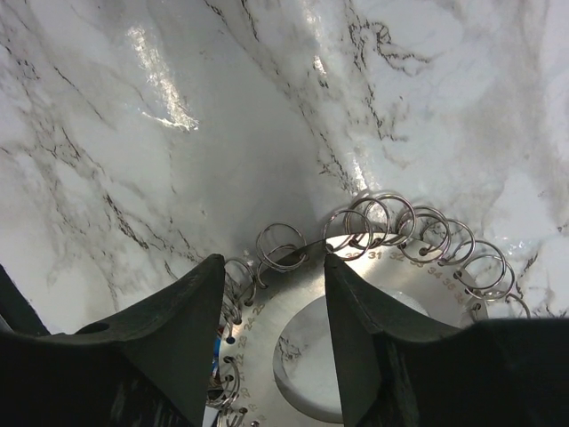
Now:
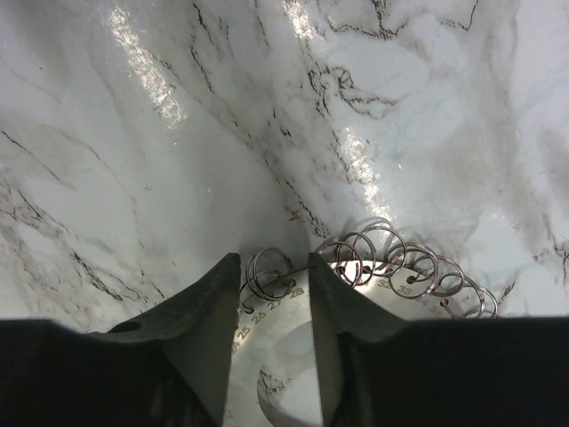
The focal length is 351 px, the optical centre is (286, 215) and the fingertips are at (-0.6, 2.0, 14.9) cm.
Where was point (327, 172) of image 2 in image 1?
[360, 126]
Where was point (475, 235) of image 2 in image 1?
[500, 200]
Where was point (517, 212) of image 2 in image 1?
[543, 179]
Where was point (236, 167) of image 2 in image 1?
[273, 116]
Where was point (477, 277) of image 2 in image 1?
[501, 245]
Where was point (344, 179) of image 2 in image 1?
[376, 134]
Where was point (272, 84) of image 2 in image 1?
[314, 35]
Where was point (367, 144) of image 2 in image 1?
[400, 100]
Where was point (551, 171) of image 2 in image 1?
out of view
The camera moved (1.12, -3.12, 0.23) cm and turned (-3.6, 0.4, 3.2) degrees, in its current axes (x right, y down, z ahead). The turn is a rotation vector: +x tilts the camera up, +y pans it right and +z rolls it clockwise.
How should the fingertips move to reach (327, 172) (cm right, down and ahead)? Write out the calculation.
Match in image 1: (360, 126)
Lens distortion: small
With the camera's turn undone = (360, 126) rotated by (3.6, -0.4, -3.2) degrees = (353, 98)
Shift in y = 98 - 172 = -74 px
Pixels from centre = 98 - 215 = -117 px
Depth = (focal length * move down - pixels from centre * move ahead) / shift = (351 * (-3.12) - (-117) * 0.23) / (-74) = (-1095.12 - (-26.91)) / (-74) = -1068.21 / (-74) = 14.4 cm
Right of the camera = (x - centre x) * depth / focal length = (327 - 286) * 14.4 / 351 = 1.7 cm
Down from the camera = (y - centre y) * depth / focal length = (172 - 215) * 14.4 / 351 = -1.8 cm
From the fingertips = (right, down, depth) - fingertips = (1.7, -1.8, 14.4) - (-0.6, 2.0, 14.9) = (2.3, -3.8, -0.5) cm
Is that point where the fingertips would close? no
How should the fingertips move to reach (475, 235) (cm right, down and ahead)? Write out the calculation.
Match in image 1: (500, 200)
Lens distortion: small
With the camera's turn undone = (500, 200) rotated by (3.6, -0.4, -3.2) degrees = (496, 166)
Shift in y = 166 - 235 = -69 px
Pixels from centre = 166 - 215 = -49 px
Depth = (focal length * move down - pixels from centre * move ahead) / shift = (351 * (-3.12) - (-49) * 0.23) / (-69) = (-1095.12 - (-11.27)) / (-69) = -1083.85 / (-69) = 15.7 cm
Right of the camera = (x - centre x) * depth / focal length = (475 - 286) * 15.7 / 351 = 8.5 cm
Down from the camera = (y - centre y) * depth / focal length = (235 - 215) * 15.7 / 351 = 0.9 cm
From the fingertips = (right, down, depth) - fingertips = (8.5, 0.9, 15.7) - (-0.6, 2.0, 14.9) = (9.1, -1.1, 0.8) cm
Is that point where the fingertips would close? no
